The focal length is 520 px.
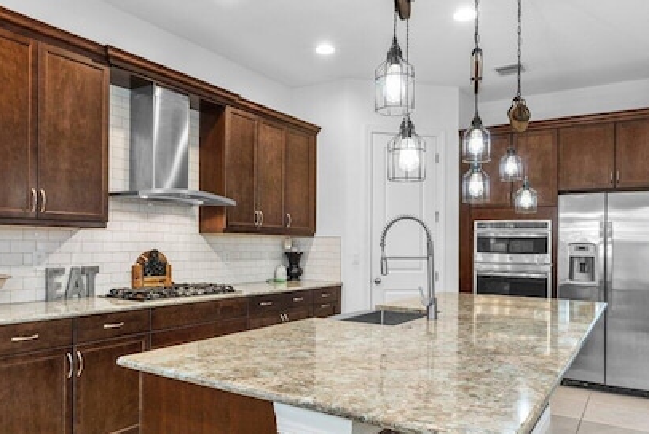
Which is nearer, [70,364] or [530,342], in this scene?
[530,342]

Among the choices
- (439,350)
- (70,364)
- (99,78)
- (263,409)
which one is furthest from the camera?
(99,78)

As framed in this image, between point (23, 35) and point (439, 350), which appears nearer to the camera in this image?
point (439, 350)

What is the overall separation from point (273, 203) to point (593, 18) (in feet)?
9.69

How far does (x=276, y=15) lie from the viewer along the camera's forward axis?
3.91m

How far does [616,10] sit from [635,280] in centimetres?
226

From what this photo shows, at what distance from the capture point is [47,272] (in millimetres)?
3322

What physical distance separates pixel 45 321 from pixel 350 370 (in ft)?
6.37

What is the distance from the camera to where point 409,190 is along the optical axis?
5404 millimetres

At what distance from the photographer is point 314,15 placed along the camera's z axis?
3906 millimetres

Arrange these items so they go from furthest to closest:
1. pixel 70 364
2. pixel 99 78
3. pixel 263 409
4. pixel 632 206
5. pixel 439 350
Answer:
pixel 632 206
pixel 99 78
pixel 70 364
pixel 439 350
pixel 263 409

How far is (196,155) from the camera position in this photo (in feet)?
15.0

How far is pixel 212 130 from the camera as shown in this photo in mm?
4478

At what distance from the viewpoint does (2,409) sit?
2.52m

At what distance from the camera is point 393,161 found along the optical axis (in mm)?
2440

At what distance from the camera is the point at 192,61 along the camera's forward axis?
4441mm

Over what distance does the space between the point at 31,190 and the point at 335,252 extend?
9.98 ft

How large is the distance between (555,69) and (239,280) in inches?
140

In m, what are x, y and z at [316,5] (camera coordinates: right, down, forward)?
(-0.06, -1.49, 3.75)

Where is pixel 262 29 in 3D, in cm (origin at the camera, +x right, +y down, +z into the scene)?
(-49, -147, 418)

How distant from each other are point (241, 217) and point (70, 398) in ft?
6.89

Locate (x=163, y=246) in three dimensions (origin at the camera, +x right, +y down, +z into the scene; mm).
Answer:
(-1297, 240, 4179)

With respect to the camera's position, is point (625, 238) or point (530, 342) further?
point (625, 238)
